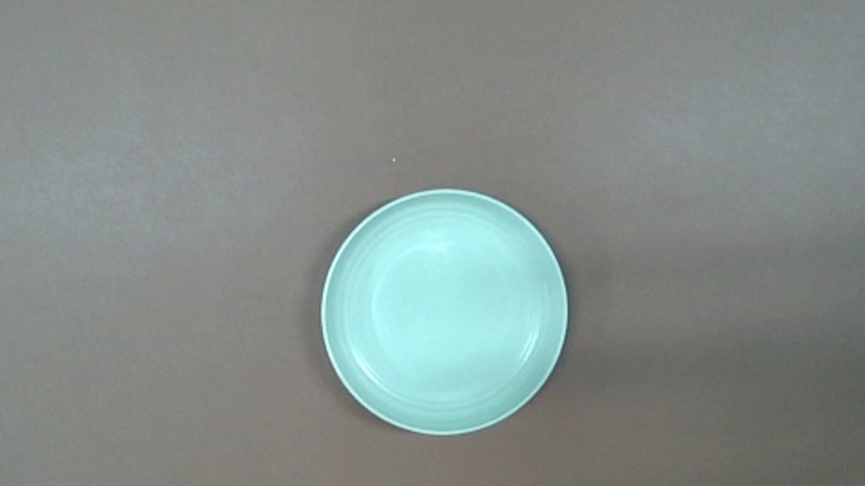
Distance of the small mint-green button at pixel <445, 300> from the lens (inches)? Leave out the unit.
20.9
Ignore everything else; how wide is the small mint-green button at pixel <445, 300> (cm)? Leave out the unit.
17.9
